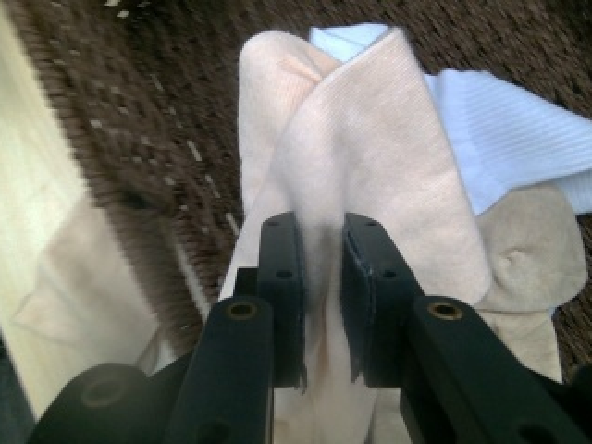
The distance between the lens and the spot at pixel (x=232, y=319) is 68 mm.
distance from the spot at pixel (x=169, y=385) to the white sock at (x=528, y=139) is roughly 209 mm
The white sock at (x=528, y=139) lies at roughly 206 mm from the camera.
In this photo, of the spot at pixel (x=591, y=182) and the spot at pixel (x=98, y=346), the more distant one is the spot at pixel (x=98, y=346).
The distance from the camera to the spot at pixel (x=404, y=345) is 76 mm.
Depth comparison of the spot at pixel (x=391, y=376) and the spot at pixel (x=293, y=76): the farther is the spot at pixel (x=293, y=76).
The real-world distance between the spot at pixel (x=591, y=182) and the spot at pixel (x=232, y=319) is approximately 219 mm.
